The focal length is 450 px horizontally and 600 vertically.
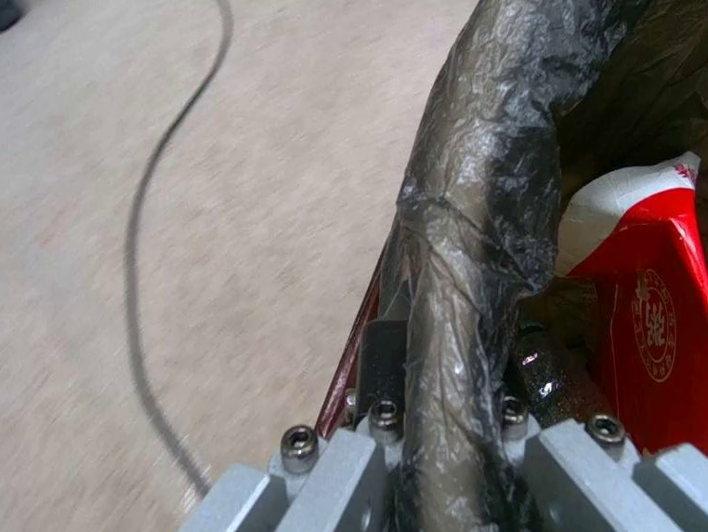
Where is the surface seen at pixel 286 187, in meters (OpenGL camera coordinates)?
(-0.085, 0.075, -0.582)

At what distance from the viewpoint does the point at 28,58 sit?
0.851 meters

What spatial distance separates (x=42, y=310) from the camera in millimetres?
567

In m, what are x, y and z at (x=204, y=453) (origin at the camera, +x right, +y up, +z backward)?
(-0.143, -0.136, -0.444)

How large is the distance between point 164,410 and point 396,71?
17.44 inches

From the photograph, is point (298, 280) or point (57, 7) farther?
point (57, 7)

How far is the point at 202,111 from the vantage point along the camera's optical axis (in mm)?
683

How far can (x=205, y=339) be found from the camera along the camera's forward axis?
19.78 inches

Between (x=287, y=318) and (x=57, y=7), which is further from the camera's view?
(x=57, y=7)

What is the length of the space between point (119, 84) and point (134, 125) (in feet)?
0.332

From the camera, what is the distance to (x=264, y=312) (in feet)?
1.653

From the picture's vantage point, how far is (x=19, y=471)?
47.4cm

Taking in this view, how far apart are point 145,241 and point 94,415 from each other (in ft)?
0.564

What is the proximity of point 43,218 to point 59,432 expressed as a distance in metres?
0.265

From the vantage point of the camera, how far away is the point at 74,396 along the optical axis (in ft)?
1.647

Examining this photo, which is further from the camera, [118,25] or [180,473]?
[118,25]

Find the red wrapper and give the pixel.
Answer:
(660,325)

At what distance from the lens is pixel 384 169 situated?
0.563 metres
